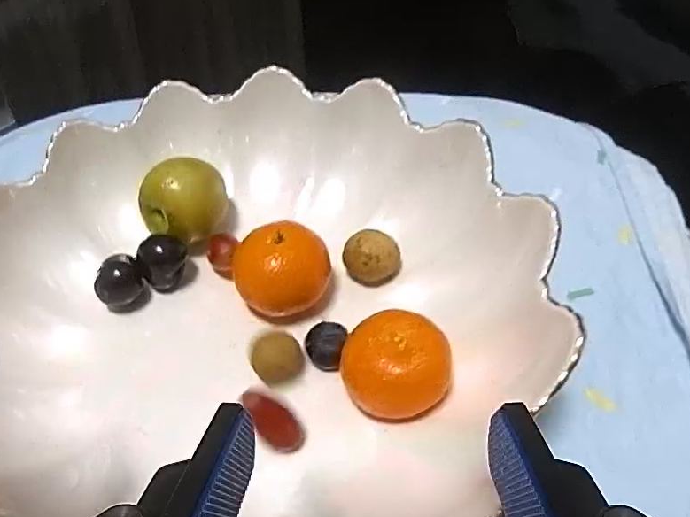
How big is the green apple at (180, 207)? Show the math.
Actual size ~ 4.2 cm
Edge pixels: (173, 236), (194, 157)
Size in pixels = sqrt((194 - 173)**2 + (236 - 157)**2) = 82 px
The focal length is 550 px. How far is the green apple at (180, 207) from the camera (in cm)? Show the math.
Depth = focal length * actual size / size in pixels = 550 * 4.2 / 82 = 28.2 cm
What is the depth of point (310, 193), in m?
0.296
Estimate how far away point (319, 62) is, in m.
0.707
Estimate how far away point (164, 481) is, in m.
0.087
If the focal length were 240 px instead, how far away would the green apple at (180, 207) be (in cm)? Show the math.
Depth = focal length * actual size / size in pixels = 240 * 4.2 / 82 = 12.3 cm
